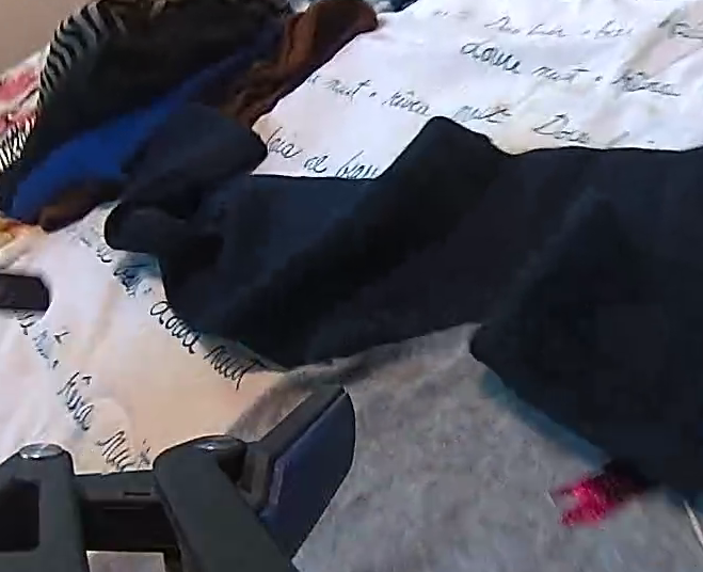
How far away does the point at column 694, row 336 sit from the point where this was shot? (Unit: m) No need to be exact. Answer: 0.24 meters
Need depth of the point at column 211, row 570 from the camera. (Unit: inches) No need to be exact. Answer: 3 inches
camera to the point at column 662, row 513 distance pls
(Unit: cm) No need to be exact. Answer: 21 centimeters
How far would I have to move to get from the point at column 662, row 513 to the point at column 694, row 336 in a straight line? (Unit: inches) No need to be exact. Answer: 2 inches
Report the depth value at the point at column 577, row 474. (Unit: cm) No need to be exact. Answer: 24 centimeters
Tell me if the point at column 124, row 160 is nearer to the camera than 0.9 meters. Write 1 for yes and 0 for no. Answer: 1
